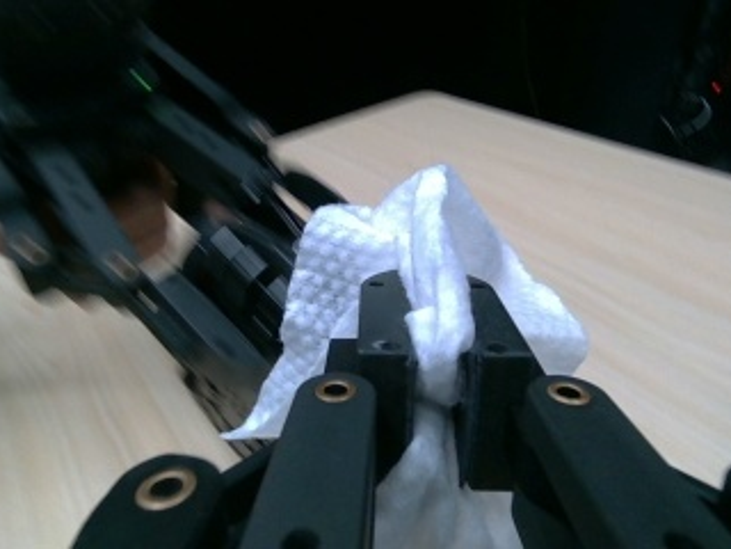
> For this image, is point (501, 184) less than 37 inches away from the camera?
Yes.
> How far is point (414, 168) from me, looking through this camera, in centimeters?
Approximately 50.0 centimeters.
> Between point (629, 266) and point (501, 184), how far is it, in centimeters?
Approximately 15.0 centimeters.
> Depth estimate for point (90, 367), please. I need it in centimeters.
Approximately 30.2 centimeters.
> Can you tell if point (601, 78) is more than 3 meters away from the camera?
No.
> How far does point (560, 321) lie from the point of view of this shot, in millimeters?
Approximately 110 millimeters.
